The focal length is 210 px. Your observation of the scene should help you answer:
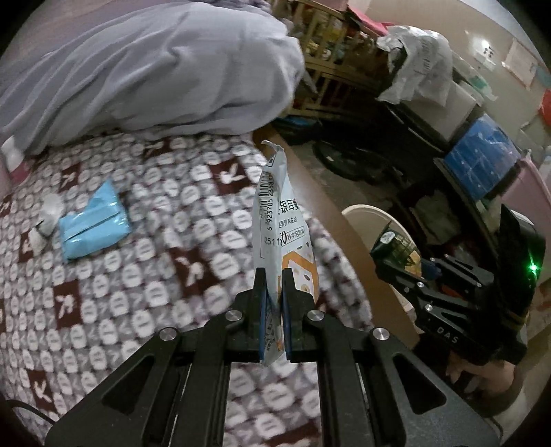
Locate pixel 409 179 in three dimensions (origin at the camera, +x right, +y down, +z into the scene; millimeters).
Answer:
(927, -306, 1192)

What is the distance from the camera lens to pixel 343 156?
3.955 feet

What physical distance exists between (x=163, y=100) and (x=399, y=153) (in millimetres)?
1340

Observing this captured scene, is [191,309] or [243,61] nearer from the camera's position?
[191,309]

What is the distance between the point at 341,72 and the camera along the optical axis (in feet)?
2.793

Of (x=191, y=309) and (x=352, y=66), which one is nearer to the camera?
(x=191, y=309)

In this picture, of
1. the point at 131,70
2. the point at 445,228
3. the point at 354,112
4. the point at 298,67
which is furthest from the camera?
the point at 354,112

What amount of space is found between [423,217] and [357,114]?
2.405 feet

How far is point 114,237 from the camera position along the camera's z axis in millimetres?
201

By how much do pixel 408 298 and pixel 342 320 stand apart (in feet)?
0.276

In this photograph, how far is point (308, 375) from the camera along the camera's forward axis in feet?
0.546

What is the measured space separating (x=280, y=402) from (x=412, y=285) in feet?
0.513

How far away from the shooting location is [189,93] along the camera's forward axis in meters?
0.234

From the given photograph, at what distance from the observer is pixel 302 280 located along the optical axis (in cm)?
13.7

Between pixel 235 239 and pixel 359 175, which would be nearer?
pixel 235 239

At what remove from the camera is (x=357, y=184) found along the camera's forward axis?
116.0cm

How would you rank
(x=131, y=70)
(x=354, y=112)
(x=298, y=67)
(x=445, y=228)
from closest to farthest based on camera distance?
(x=131, y=70), (x=298, y=67), (x=445, y=228), (x=354, y=112)

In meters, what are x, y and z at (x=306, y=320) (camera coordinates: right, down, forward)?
(0.013, 0.037, 0.075)

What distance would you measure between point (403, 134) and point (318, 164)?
0.540 metres

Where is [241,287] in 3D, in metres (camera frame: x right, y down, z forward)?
(-0.030, 0.062, 0.202)

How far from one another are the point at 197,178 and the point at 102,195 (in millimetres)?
136

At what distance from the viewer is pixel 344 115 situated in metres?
1.145

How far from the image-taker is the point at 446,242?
807 mm
